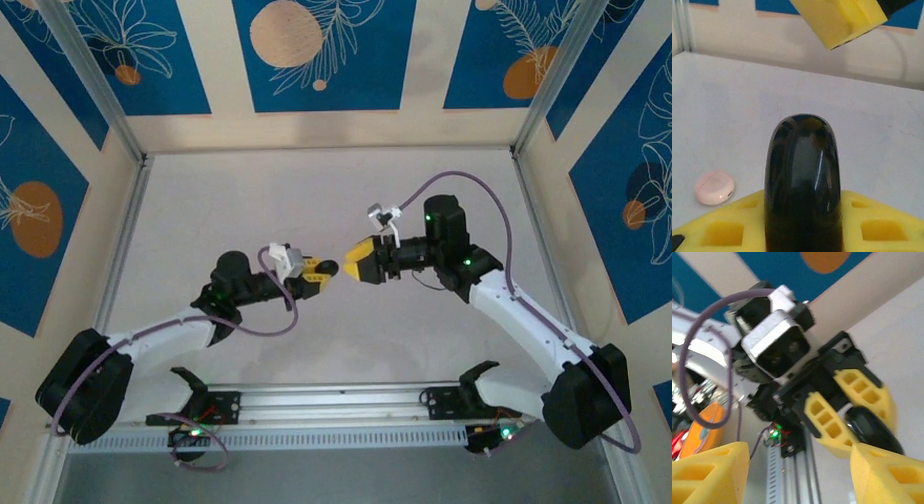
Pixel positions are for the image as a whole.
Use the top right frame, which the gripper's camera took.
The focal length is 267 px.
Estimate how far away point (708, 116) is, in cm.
49.9
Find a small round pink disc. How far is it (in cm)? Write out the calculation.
Location: (714, 187)
Opposite edges: (694, 194), (734, 181)
Span in pixels = √((734 − 694)² + (194 − 181)²) = 42 px
Real span ≈ 5.0 cm
Distance = focal length × real span / span in pixels = 267 × 5.0 / 42 = 31.8 cm
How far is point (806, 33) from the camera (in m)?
0.708
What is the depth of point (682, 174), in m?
0.372
